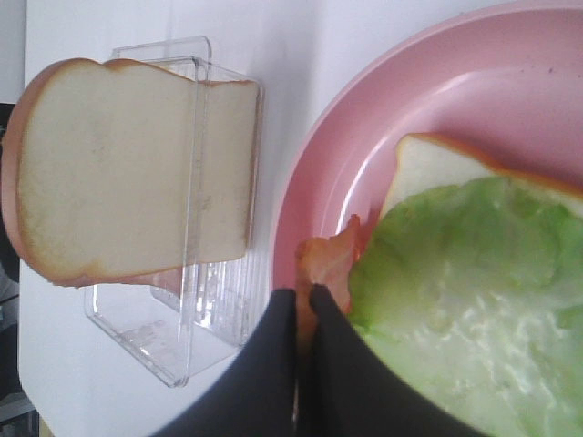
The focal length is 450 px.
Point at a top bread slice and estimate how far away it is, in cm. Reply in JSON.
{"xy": [100, 136], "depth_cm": 19.4}
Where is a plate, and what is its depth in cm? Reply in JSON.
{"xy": [490, 79], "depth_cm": 16.9}
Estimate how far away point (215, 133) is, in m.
0.243
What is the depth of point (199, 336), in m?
0.309
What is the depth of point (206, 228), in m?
0.249
